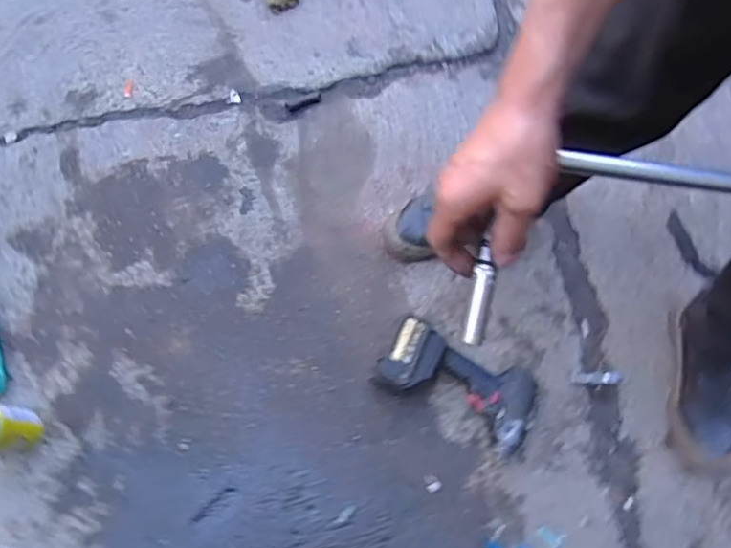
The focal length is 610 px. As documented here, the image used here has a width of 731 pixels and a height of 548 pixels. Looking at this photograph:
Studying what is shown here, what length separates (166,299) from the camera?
0.997 m

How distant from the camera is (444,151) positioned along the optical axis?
46.08 inches

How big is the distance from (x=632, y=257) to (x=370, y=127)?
526 millimetres

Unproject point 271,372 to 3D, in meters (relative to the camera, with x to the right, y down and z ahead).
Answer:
(-0.155, 0.162, 0.988)

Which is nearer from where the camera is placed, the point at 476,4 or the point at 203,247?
the point at 203,247

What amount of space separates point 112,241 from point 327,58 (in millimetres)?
542

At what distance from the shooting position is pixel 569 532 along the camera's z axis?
3.233ft

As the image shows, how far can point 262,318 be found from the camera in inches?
39.89

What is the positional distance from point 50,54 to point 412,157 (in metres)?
0.721

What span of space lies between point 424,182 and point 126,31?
66.1 centimetres

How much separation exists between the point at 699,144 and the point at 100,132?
1.159 m

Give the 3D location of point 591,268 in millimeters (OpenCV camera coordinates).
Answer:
(398, -10, 1134)

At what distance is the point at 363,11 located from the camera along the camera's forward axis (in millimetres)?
1239

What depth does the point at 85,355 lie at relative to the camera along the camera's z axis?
37.37 inches

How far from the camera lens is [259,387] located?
977 millimetres

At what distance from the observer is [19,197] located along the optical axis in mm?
1005

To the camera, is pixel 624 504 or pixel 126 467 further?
pixel 624 504

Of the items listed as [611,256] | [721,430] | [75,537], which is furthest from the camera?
[611,256]

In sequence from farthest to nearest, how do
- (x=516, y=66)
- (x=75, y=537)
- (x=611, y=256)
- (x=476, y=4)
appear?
(x=476, y=4) > (x=611, y=256) > (x=75, y=537) > (x=516, y=66)

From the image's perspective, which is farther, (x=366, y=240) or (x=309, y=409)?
(x=366, y=240)

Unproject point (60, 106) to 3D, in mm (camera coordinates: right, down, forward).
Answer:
(-573, -315, 1091)

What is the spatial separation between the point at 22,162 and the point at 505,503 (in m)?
0.995

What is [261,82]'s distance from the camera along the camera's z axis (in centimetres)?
115.4
